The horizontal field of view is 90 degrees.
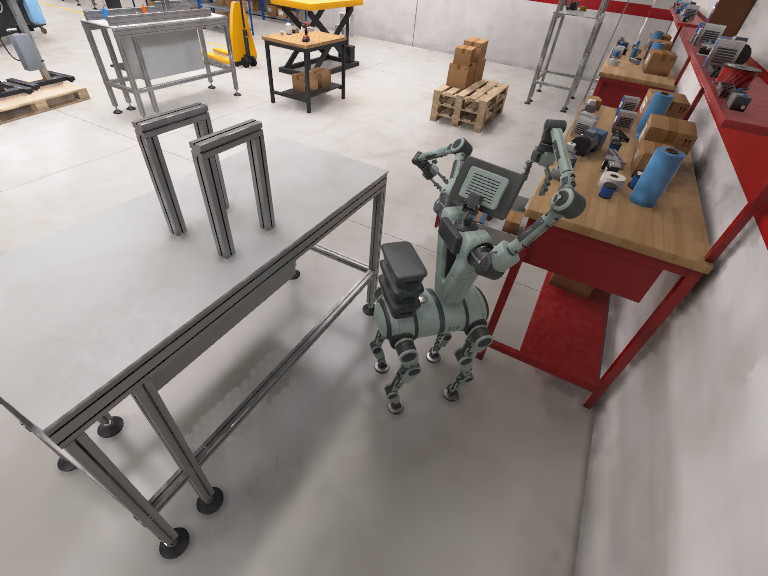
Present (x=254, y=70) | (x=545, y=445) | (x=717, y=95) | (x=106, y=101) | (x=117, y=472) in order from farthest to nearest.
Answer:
(x=254, y=70), (x=106, y=101), (x=545, y=445), (x=717, y=95), (x=117, y=472)

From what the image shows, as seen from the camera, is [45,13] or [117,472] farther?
[45,13]

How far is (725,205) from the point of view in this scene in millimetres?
1689

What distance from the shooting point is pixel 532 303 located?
2908 millimetres

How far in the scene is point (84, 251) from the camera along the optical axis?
135.2cm

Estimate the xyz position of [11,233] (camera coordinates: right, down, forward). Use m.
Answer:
(-2.959, -0.433, 3.033)

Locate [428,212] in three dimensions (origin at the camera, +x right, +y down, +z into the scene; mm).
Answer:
(441, -748, 3784)

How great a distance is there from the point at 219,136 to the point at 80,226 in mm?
754

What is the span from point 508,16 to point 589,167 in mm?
8651

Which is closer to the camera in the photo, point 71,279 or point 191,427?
point 71,279

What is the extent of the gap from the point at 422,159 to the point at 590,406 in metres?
1.728

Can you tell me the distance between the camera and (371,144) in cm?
493.7

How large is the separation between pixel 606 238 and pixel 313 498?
5.772 feet

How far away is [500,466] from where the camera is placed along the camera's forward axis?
196.1 centimetres

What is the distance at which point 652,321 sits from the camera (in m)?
1.767

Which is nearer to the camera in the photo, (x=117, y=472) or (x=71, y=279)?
(x=117, y=472)

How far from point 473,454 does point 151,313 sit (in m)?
1.646

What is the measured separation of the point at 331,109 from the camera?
5817 mm

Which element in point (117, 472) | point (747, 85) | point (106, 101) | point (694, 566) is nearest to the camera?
point (694, 566)

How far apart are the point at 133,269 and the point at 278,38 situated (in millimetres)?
5185

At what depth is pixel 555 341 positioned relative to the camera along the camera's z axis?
2.365 metres

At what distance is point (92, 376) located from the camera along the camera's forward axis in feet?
3.250

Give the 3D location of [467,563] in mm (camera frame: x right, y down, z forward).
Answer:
(358, 1183, 1639)
